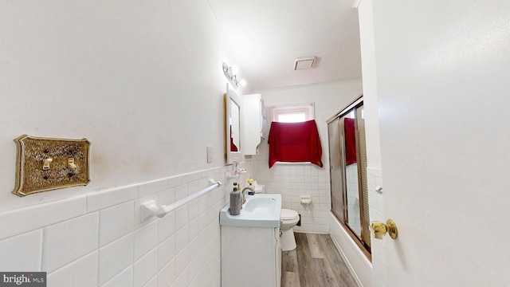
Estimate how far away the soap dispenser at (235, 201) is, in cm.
148.0
